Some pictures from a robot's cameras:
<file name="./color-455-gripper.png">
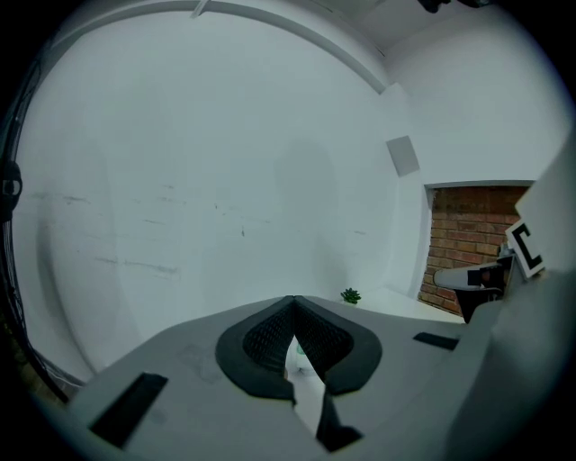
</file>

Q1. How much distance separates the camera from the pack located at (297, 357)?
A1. Looks like 22.7 centimetres.

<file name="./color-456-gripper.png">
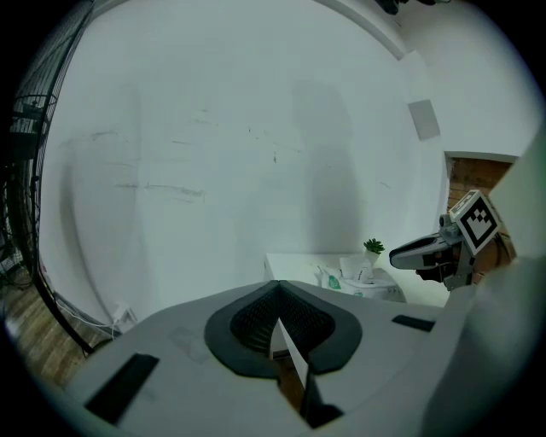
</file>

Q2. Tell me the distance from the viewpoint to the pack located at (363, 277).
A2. Around 21.0 centimetres.

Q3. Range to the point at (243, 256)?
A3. The camera is 33.4 centimetres from the point at (243, 256).

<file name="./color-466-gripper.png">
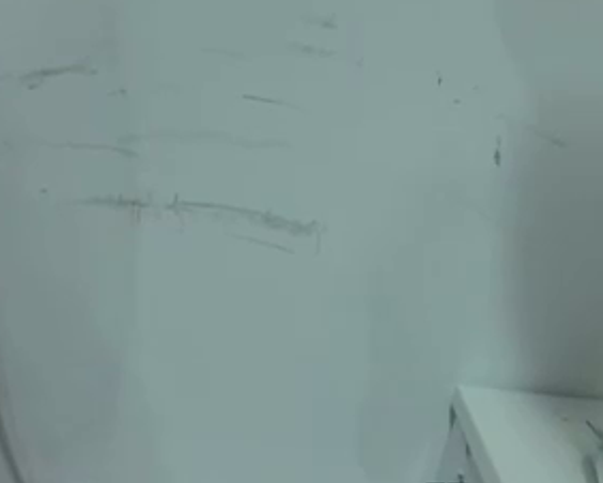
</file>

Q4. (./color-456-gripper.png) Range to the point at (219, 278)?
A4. Looks like 32.9 centimetres.

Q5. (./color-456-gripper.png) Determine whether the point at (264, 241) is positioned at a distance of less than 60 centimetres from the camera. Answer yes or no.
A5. Yes

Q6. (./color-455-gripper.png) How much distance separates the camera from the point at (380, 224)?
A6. Looks like 60.4 centimetres.

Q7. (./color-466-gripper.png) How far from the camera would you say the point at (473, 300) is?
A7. I'd say 29.2 centimetres.

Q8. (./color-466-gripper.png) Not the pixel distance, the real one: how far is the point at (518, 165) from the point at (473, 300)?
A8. Roughly 14.9 centimetres in a straight line.

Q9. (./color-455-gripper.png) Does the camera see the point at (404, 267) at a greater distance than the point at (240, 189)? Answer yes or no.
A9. Yes

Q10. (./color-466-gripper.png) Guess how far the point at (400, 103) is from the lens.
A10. Its depth is about 30.6 centimetres.

